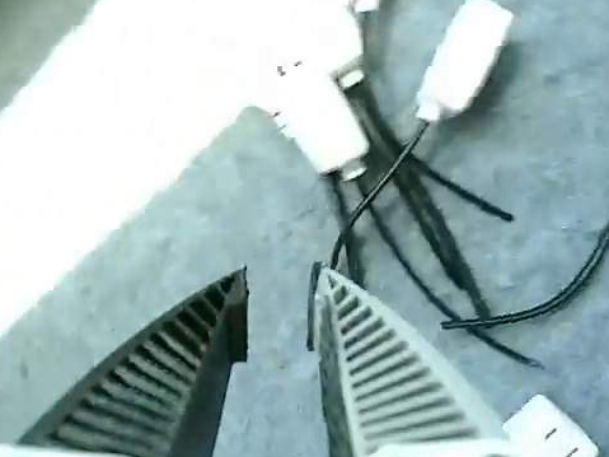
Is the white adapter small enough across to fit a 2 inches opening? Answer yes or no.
yes

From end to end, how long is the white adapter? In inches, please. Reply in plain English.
I'd guess 2.2 inches.

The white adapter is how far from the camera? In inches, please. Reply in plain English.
About 9.8 inches from the camera.

